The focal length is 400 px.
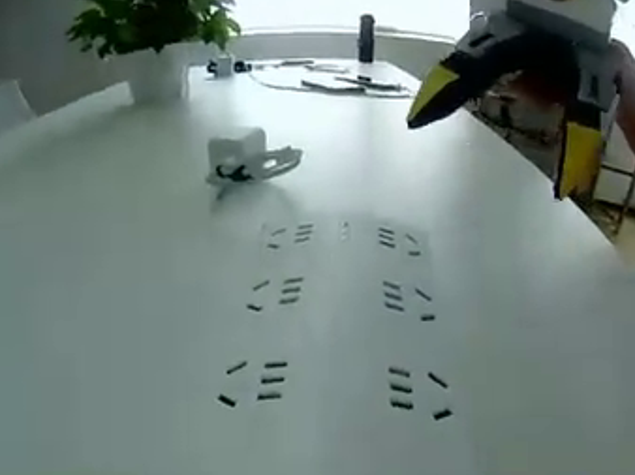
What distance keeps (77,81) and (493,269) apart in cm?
268.5

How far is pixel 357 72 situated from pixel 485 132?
2.350ft

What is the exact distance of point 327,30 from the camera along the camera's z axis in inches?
76.53

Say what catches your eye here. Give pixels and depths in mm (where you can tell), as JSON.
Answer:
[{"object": "charger", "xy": [247, 156]}, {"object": "potted plant", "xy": [153, 19], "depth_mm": 660}]

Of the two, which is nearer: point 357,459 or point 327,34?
point 357,459

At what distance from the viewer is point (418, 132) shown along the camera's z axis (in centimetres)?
50.3

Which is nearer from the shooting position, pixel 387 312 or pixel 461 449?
pixel 461 449

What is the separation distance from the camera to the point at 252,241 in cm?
25.1

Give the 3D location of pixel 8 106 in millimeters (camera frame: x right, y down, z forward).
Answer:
(-1096, -547, 1066)

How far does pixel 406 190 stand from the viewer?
32.7cm

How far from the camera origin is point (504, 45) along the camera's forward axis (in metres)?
0.232

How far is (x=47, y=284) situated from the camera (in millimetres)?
216

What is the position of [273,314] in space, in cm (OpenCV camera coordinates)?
(-1.6, 2.8, 14.1)

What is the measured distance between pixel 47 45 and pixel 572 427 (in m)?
2.914

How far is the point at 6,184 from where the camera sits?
0.418 meters

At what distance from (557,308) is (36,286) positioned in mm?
325

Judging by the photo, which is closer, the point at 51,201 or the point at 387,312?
the point at 387,312

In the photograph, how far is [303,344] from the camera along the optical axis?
0.412 ft
